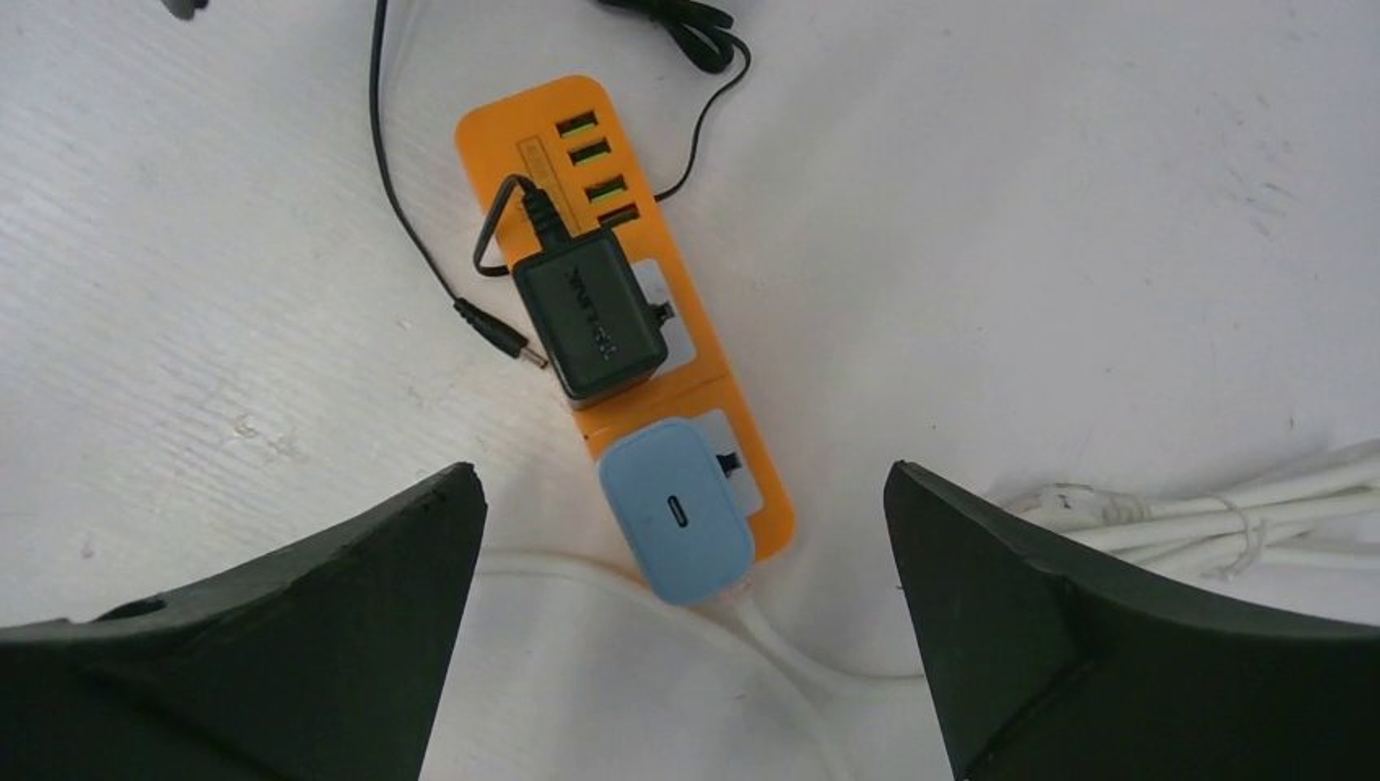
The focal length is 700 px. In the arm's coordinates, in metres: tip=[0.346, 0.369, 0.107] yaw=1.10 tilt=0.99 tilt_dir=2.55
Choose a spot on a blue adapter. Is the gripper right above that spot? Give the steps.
Blue adapter: pixel (676, 506)
Spot straight below the gripper: (675, 479)
Offset right in the picture ≈ 0.000 m
Offset up in the picture ≈ -0.006 m
Picture right, in the arm's axes = (cos(yaw), sin(yaw)) = (cos(1.10), sin(1.10)) = (0.454, 0.891)
Picture up, in the arm's axes = (-sin(yaw), cos(yaw)) = (-0.891, 0.454)
Move = offset right · picture right + offset up · picture up = 0.000 · (0.454, 0.891) + (-0.006) · (-0.891, 0.454) = (0.005, -0.003) m
New position = tip + move = (0.346, 0.369) + (0.005, -0.003) = (0.351, 0.366) m
Length of the move = √(0.005² + (-0.003)²) = 0.006 m
Lined up (within 0.02 m)? 0.006 < 0.02, so yes
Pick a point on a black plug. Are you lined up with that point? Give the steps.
Black plug: pixel (589, 314)
Spot straight below the gripper: (675, 479)
Offset right in the picture ≈ -0.020 m
Offset up in the picture ≈ 0.038 m
Picture right, in the arm's axes = (cos(yaw), sin(yaw)) = (cos(1.10), sin(1.10)) = (0.454, 0.891)
Picture up, in the arm's axes = (-sin(yaw), cos(yaw)) = (-0.891, 0.454)
Move = offset right · picture right + offset up · picture up = -0.020 · (0.454, 0.891) + 0.038 · (-0.891, 0.454) = (-0.043, -0.001) m
New position = tip + move = (0.346, 0.369) + (-0.043, -0.001) = (0.303, 0.368) m
Length of the move = √((-0.043)² + (-0.001)²) = 0.043 m
Lined up (within 0.02 m)? 0.043 ≥ 0.02, so no
